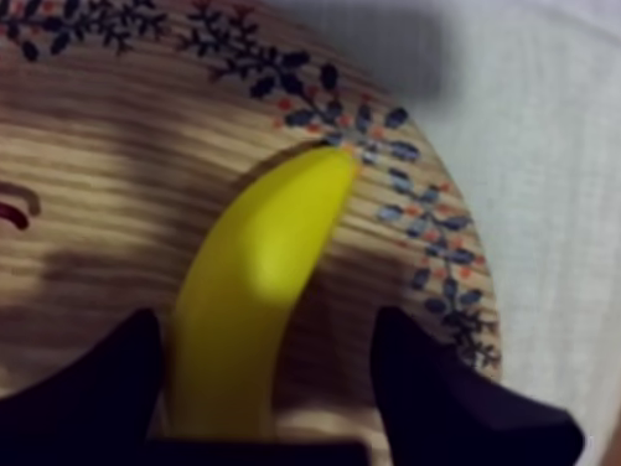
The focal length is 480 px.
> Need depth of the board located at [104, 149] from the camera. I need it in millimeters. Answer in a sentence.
The camera sees the board located at [104, 149] at a depth of 129 millimeters.
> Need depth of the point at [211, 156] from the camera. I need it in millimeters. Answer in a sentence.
The camera sees the point at [211, 156] at a depth of 133 millimeters.
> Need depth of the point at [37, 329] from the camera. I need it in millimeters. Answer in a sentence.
The camera sees the point at [37, 329] at a depth of 137 millimeters.
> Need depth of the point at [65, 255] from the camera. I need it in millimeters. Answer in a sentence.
The camera sees the point at [65, 255] at a depth of 135 millimeters.
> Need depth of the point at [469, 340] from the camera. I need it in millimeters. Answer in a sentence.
The camera sees the point at [469, 340] at a depth of 148 millimeters.
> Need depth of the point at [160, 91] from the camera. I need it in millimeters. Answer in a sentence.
The camera sees the point at [160, 91] at a depth of 127 millimeters.
